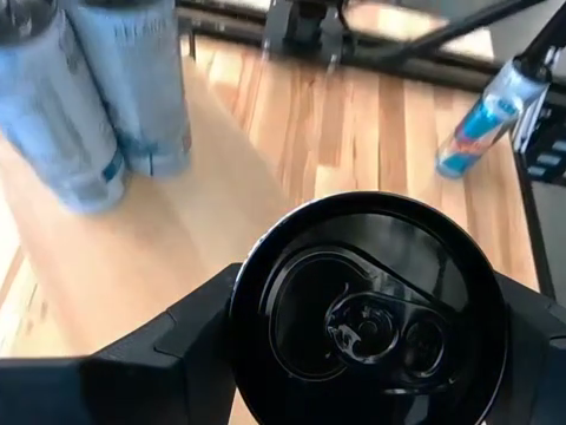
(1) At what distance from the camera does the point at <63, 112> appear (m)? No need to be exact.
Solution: Looks like 0.21 m.
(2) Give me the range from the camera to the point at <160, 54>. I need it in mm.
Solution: Around 223 mm.
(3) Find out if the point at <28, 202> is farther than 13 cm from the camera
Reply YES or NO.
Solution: YES.
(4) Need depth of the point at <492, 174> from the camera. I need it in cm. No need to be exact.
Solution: Estimated at 57 cm.
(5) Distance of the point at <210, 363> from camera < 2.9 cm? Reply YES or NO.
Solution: NO.
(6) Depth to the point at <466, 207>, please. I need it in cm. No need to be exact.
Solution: 53 cm from the camera.
